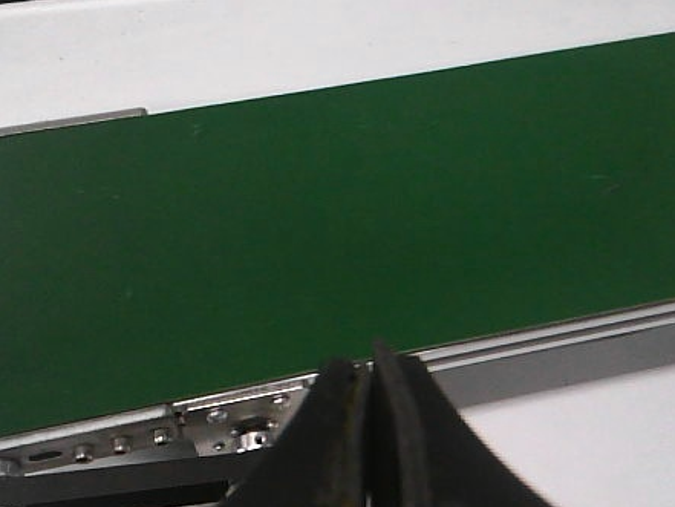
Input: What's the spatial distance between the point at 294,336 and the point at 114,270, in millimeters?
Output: 84 mm
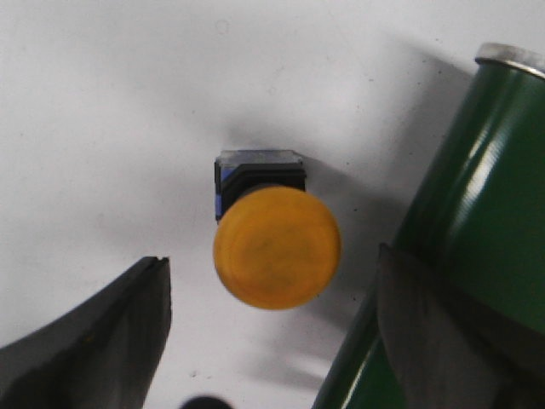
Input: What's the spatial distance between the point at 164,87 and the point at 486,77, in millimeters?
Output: 123 mm
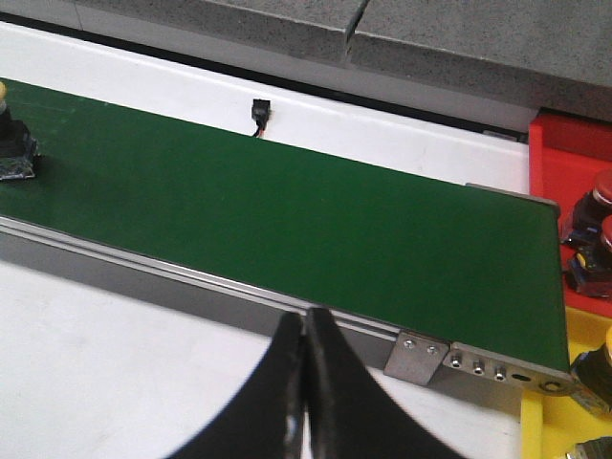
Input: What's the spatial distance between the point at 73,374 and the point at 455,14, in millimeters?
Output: 522 mm
